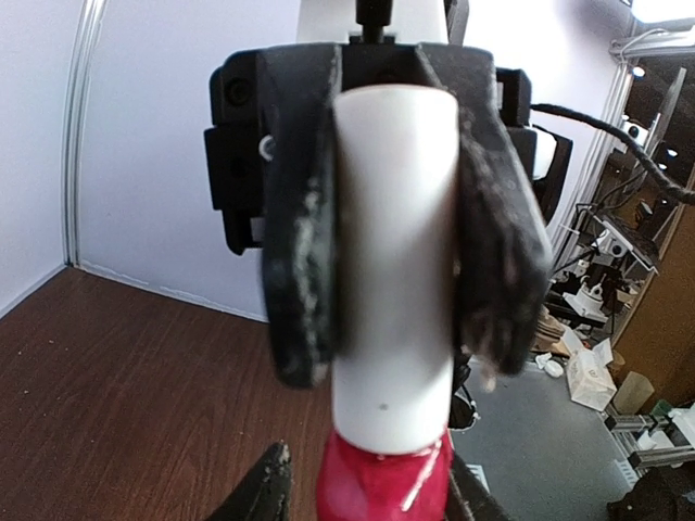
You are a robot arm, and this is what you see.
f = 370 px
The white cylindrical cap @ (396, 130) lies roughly 8.9 cm from the fingertips.
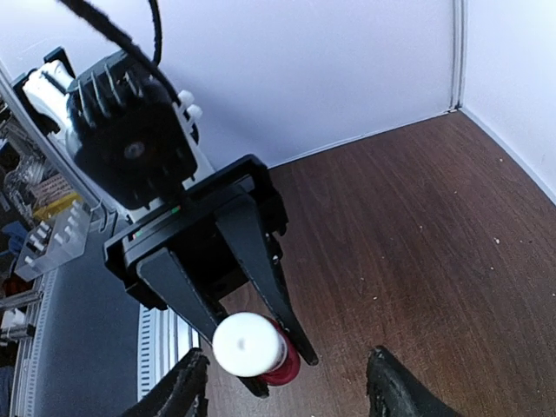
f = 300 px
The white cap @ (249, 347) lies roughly 2.1 cm from the fingertips.
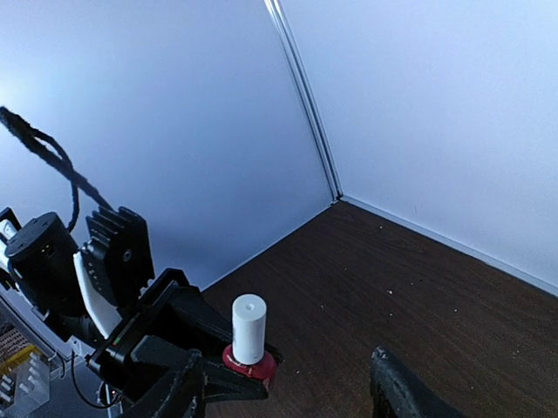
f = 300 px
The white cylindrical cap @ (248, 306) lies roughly 3.9 cm from the fingertips.
